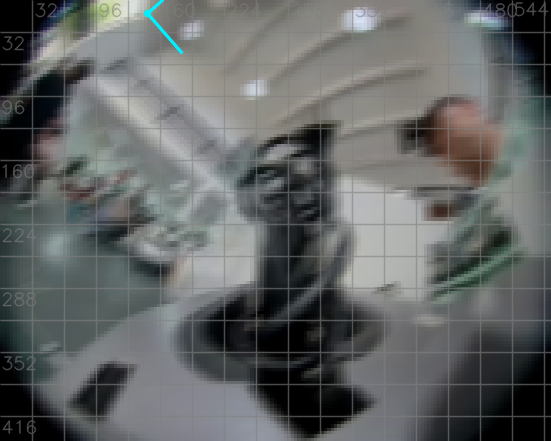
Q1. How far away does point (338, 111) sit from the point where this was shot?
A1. 3.39 meters

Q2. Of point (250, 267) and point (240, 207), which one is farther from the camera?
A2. point (240, 207)

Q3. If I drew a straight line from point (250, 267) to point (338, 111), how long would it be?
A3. 5.24 meters

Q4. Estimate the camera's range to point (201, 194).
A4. 3.10 meters

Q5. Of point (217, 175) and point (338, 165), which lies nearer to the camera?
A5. point (217, 175)

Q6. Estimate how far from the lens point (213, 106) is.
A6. 3.13 meters

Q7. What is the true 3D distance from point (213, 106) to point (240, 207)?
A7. 3.77 meters

